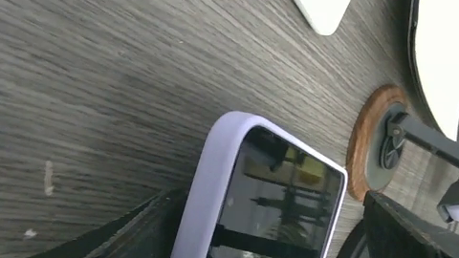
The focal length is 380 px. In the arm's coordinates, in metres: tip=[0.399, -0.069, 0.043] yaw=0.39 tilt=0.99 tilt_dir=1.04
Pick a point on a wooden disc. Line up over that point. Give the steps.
Wooden disc: pixel (386, 96)
Spot straight below the gripper: (218, 176)
Error right in the picture ≈ 0.155 m
Error up in the picture ≈ 0.013 m
Picture right, in the arm's axes = (cos(yaw), sin(yaw)) = (cos(0.39), sin(0.39)) = (0.925, 0.380)
Picture up, in the arm's axes = (-sin(yaw), cos(yaw)) = (-0.380, 0.925)
Move = error right * picture right + error up * picture up = 0.155 * (0.925, 0.380) + 0.013 * (-0.380, 0.925) = (0.138, 0.071) m
Target = tip + move = (0.399, -0.069) + (0.138, 0.071) = (0.537, 0.002) m
Distance to move = sqrt(0.138^2 + 0.071^2) = 0.155 m
Lined up before the move (within 0.02 m)? 0.155 >= 0.02, so no
